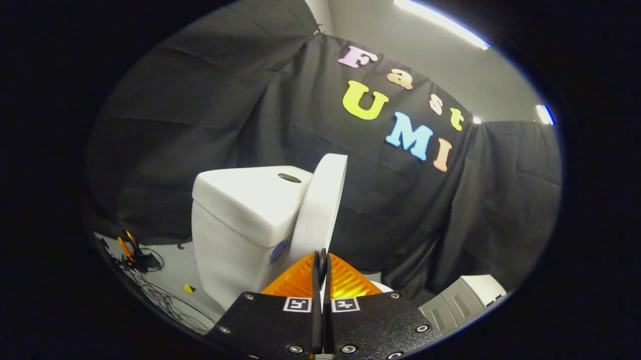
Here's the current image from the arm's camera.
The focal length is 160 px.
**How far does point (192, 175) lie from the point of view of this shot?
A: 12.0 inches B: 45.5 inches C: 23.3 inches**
C

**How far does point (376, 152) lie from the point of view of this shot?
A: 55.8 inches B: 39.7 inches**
B

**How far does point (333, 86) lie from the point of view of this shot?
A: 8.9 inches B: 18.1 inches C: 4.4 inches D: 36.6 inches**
D

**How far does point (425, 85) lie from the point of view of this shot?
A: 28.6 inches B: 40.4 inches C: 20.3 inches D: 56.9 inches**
B

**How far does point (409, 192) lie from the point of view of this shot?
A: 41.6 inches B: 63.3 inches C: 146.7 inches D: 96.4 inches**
A

